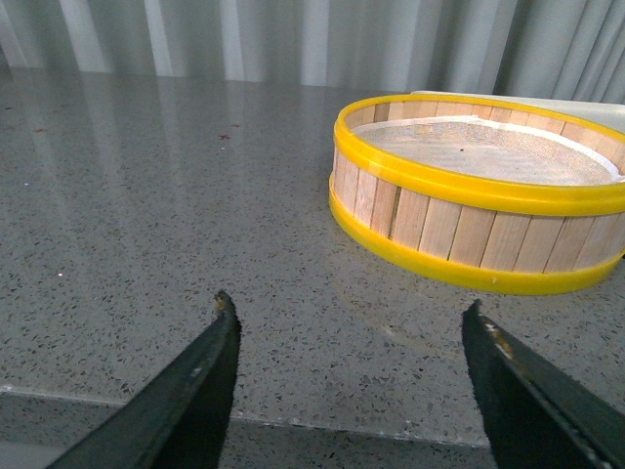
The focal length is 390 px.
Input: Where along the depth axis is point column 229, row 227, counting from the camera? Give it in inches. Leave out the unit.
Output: 11.1
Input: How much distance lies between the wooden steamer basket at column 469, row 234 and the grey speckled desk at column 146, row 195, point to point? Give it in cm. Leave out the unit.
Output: 24.8
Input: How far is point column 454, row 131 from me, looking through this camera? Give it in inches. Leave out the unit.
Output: 15.2
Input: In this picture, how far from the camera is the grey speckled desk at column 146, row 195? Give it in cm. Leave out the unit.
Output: 31.9
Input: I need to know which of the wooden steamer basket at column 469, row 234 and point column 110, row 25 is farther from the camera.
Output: point column 110, row 25
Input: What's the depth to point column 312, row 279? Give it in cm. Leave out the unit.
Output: 23.3
